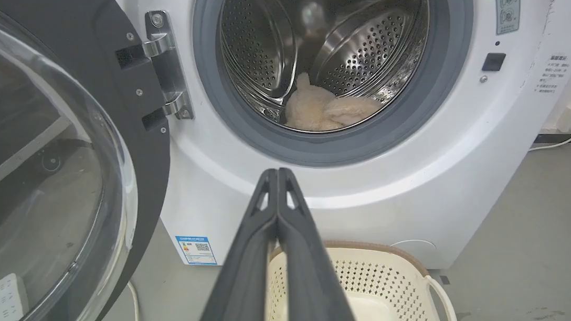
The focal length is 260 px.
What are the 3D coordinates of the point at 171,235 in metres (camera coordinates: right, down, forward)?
(-0.238, 0.156, 0.530)

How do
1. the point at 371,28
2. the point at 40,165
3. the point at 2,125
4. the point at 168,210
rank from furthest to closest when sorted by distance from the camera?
1. the point at 371,28
2. the point at 168,210
3. the point at 40,165
4. the point at 2,125

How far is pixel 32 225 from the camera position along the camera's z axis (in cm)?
25.0

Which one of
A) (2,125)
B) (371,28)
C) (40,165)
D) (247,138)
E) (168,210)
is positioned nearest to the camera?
(2,125)

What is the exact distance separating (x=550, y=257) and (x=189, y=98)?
89.5cm

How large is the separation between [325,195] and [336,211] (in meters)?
0.036

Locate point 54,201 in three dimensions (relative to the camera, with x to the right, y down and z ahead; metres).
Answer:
(-0.238, 0.042, 0.255)

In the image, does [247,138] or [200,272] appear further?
[200,272]

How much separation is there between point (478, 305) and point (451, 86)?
494 mm

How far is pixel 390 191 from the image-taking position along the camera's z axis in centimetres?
43.3

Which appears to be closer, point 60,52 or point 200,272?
point 60,52

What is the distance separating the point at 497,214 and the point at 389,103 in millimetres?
574

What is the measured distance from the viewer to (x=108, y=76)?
0.249 metres

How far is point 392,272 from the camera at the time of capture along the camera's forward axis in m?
0.496

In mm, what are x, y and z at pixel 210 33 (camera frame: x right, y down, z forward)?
(-91, -154, 307)

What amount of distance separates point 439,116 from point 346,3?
37.9 cm

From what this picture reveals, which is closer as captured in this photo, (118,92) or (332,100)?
(118,92)

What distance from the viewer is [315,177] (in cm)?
43.8

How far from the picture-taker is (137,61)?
279 mm

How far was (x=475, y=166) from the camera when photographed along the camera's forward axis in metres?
0.383

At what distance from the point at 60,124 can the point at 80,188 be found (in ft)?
0.277

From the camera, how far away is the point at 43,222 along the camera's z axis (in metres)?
0.255

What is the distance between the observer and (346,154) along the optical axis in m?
0.409
